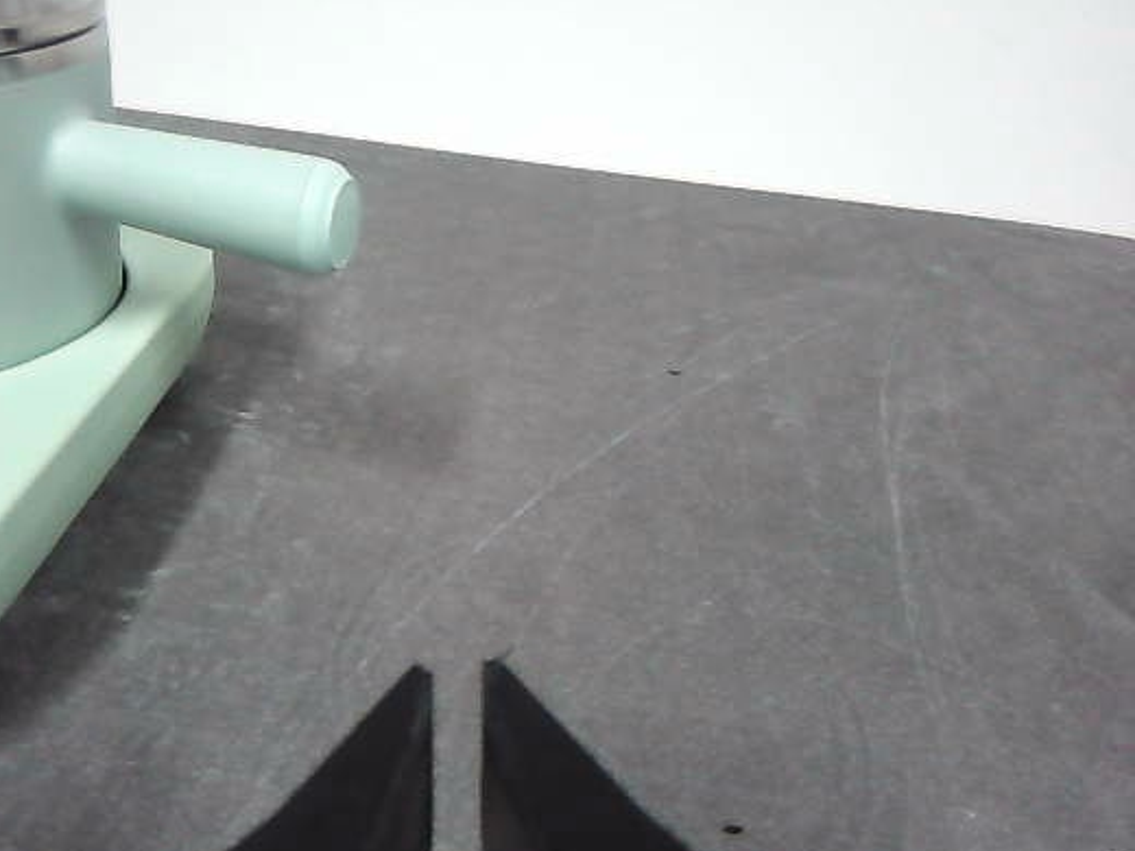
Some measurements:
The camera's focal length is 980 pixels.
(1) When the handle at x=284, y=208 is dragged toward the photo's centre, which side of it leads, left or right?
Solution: right
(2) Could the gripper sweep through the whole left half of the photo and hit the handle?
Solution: yes
